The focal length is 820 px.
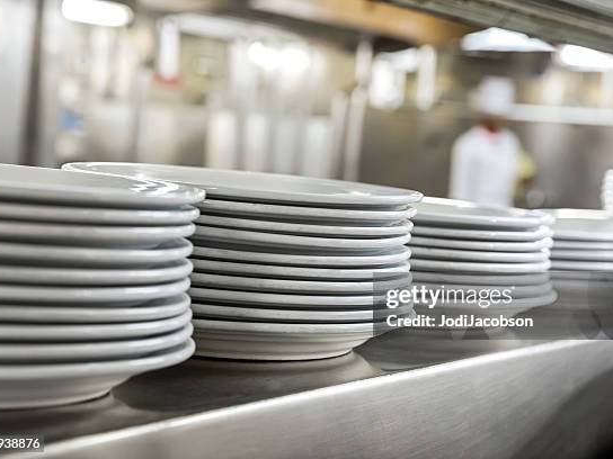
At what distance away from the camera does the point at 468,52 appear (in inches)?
248

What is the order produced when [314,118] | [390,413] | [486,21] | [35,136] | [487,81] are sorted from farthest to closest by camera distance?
1. [487,81]
2. [314,118]
3. [35,136]
4. [486,21]
5. [390,413]

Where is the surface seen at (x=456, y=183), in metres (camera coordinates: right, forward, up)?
(1.11, 6.00, 0.34)

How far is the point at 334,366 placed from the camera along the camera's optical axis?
802 mm

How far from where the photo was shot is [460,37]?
508 cm

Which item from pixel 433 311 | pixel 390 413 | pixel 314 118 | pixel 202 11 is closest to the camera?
pixel 390 413

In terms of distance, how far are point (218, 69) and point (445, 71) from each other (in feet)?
8.15

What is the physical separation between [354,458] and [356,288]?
154 millimetres

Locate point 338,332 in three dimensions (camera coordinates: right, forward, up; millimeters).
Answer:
(30, 763, -96)

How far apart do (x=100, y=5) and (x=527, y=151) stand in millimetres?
3756

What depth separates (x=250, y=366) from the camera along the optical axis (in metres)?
0.78

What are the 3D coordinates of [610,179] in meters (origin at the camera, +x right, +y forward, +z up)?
(0.71, 1.89, 0.12)

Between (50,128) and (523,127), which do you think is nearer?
(50,128)

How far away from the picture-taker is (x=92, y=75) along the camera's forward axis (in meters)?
3.81

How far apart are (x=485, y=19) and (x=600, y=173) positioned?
5459 millimetres

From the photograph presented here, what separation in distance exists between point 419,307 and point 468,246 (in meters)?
0.09

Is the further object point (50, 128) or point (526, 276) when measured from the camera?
point (50, 128)

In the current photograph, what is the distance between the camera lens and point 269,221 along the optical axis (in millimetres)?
729

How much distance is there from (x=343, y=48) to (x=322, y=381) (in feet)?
15.7

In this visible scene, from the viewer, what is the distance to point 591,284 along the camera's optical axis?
3.82ft

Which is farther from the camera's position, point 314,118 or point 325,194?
point 314,118

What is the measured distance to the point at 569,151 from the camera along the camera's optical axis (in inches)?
247

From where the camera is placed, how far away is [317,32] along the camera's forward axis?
198 inches
